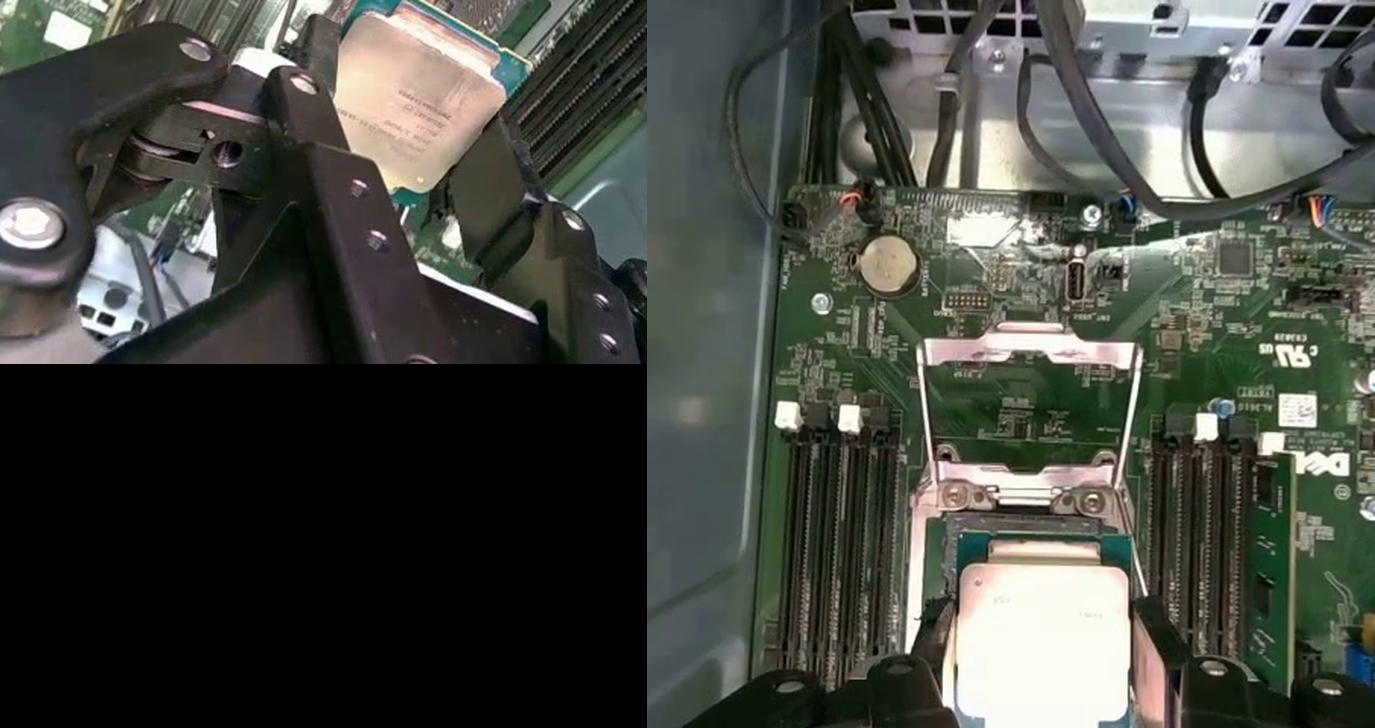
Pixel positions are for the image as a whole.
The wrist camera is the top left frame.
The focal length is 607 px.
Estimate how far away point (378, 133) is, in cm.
15.2
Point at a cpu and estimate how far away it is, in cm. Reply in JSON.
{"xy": [416, 101], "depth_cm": 14.7}
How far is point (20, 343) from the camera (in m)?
0.060
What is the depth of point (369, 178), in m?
0.090
